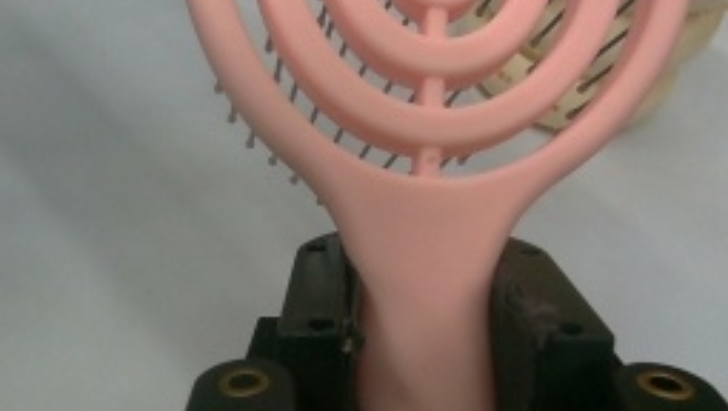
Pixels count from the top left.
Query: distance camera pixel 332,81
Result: ~0.073 m
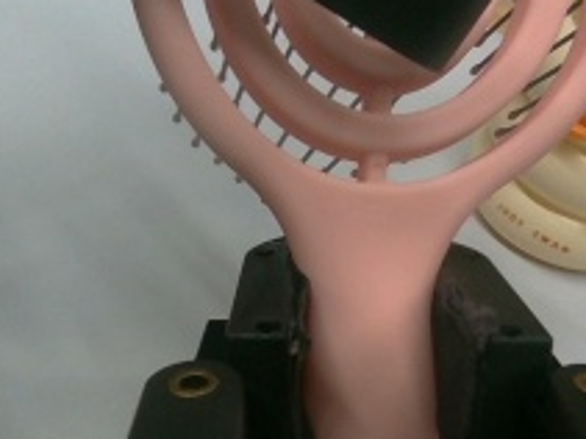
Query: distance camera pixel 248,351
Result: ~0.074 m
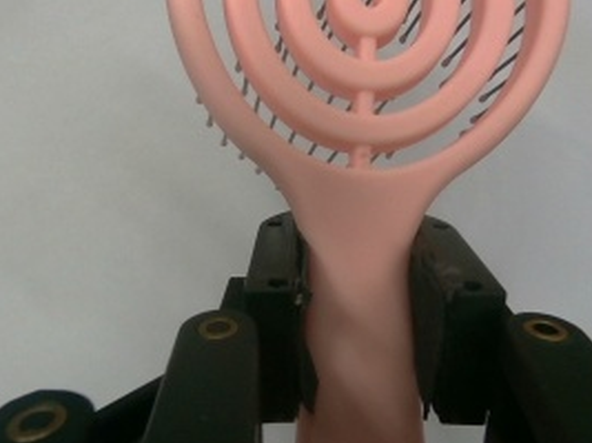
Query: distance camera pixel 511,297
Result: ~0.186 m
